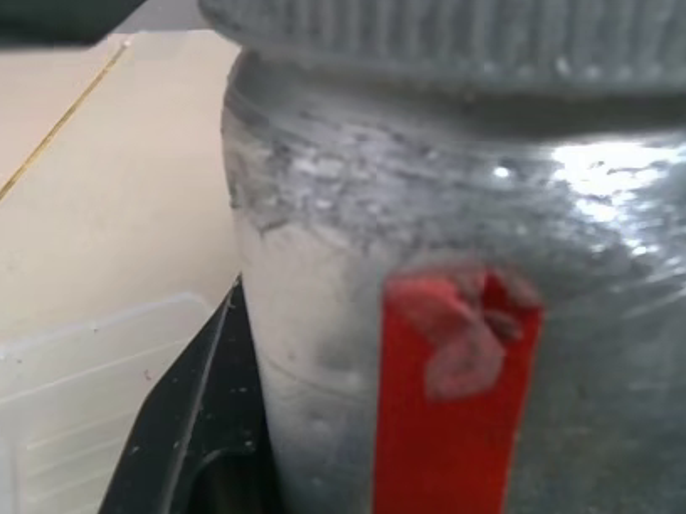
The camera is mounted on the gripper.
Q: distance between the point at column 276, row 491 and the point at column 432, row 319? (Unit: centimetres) 2.4
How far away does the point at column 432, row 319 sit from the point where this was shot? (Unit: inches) 2.2
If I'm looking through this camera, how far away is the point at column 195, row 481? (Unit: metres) 0.059
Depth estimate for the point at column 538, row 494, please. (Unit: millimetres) 56
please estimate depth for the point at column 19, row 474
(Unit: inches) 9.3
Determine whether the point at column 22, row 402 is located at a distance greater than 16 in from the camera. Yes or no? No.
